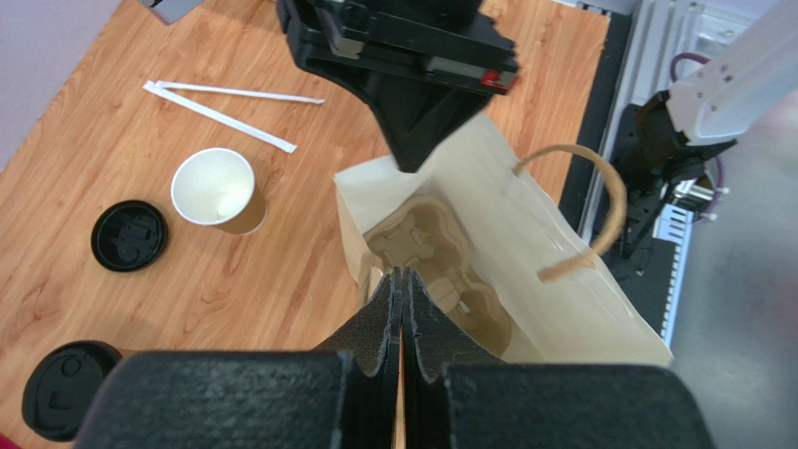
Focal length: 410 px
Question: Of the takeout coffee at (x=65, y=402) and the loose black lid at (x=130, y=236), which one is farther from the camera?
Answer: The loose black lid, by depth.

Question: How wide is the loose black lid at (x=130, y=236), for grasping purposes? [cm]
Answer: About 9.1 centimeters, judging by the image.

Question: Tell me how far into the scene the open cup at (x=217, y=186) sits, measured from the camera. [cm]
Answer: Roughly 48.6 centimeters from the viewpoint.

